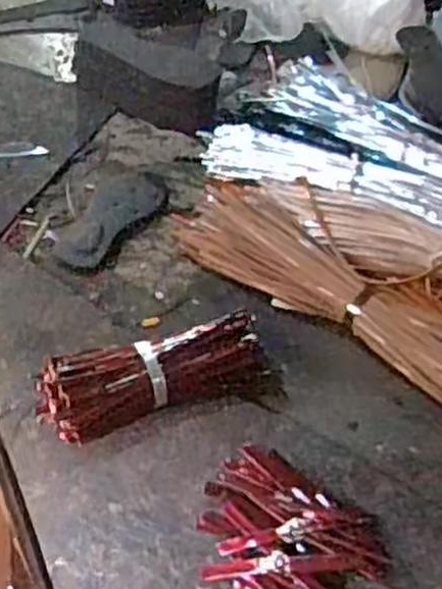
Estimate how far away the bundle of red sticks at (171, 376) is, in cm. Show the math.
Edge pixels: (37, 409), (264, 348)
True size: about 26.2 cm
Size in pixels = sqrt((264 - 37)^2 + (409 - 348)^2) = 235 px
Focal length: about 780 px
Depth = focal length * true size / size in pixels = 780 * 26.2 / 235 = 87.0 cm
